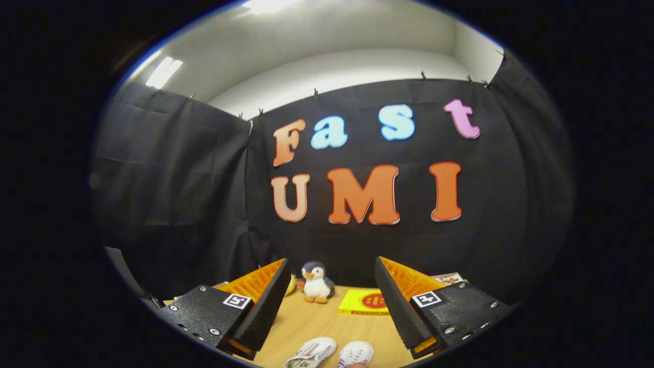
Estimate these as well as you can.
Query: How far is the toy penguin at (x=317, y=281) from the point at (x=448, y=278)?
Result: The estimated distance from the point at (x=448, y=278) to the toy penguin at (x=317, y=281) is 22.4 inches.
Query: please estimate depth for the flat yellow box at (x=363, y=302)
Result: The distance between the lens and the flat yellow box at (x=363, y=302) is 19.5 inches.
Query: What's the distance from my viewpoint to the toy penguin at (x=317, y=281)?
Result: The distance from the camera to the toy penguin at (x=317, y=281) is 24.5 inches.
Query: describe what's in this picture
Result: A fisheye view past two gripper fingers shows a wooden table with a plush penguin, a flat yellow box and a pair of white shoes, in front of a black cloth backdrop with big letters reading "Fast UMI".
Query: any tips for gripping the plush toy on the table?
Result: Close the jaws gently around its body, since it's soft and will squash under a firm grip.
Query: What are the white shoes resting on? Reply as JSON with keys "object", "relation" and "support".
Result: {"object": "white shoes", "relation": "on", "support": "wooden table"}
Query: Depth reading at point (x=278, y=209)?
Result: The distance between the camera and point (x=278, y=209) comes out to 43.7 inches.
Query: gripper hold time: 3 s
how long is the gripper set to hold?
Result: The gripper hold time is 3 s.
